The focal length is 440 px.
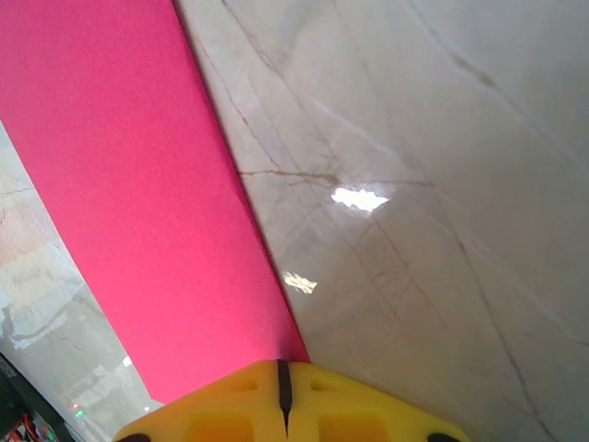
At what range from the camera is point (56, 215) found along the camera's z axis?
137 millimetres

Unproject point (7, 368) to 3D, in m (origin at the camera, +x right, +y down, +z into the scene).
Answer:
(-0.271, 0.139, 0.404)

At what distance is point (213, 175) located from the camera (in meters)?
0.076

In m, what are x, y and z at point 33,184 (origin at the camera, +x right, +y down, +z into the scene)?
(-0.083, -0.012, 0.137)

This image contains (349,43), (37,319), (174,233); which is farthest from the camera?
(37,319)

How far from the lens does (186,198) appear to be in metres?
0.085

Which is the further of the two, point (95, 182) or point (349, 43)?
point (95, 182)

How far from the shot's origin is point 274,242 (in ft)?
0.251

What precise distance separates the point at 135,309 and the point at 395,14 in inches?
4.46

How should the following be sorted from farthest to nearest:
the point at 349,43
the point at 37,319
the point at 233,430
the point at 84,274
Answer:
the point at 37,319 > the point at 84,274 > the point at 233,430 > the point at 349,43

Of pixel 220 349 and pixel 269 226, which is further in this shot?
pixel 220 349

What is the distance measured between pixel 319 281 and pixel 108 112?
2.15 inches

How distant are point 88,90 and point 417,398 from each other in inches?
3.38

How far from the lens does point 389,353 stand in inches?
2.81

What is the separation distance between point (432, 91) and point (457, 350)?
3.6cm

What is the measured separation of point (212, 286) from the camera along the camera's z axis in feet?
0.309

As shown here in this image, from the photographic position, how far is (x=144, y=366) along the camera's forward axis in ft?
0.495

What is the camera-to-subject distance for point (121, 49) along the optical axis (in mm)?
76

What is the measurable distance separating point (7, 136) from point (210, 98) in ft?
0.331

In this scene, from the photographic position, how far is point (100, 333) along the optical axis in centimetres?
17.1

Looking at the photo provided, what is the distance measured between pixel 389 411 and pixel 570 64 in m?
0.054

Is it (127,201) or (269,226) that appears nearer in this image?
(269,226)

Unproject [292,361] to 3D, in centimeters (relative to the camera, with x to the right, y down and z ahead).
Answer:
(0.0, 2.8, 8.9)
